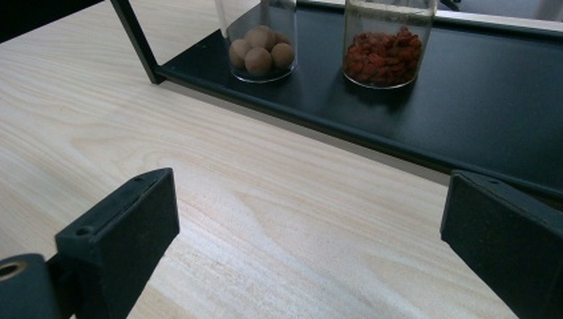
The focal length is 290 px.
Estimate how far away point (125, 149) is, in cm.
22.3
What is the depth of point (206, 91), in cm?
26.0
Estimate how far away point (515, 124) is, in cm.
19.8
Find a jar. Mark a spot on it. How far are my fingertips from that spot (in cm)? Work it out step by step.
Where the fingertips would meet: at (304, 176), depth ≈ 11.2 cm
Jar: at (388, 25), depth ≈ 20.3 cm
Forward = object depth - fingertip depth = 20.3 - 11.2 = 9.1 cm
Right of the fingertips ≈ 6.7 cm
Down from the fingertips ≈ -10.1 cm
Straight-line distance = √(forward² + right² + down²) = √(9.1² + 6.7² + (-10.1)²) = 15.2 cm
